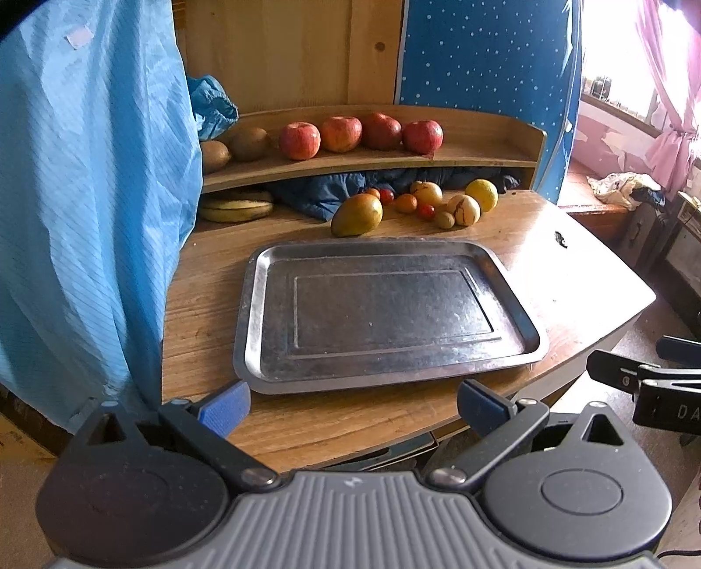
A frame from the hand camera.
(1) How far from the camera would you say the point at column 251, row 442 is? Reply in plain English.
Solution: Somewhere near 21.9 cm.
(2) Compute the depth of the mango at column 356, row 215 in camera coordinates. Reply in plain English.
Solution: Looks like 39.6 cm.
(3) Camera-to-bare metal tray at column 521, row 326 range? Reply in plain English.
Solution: Approximately 31.3 cm.
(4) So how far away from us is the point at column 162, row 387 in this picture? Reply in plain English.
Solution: 24.3 cm or so.
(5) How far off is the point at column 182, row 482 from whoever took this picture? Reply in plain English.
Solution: I'd estimate 5.2 cm.
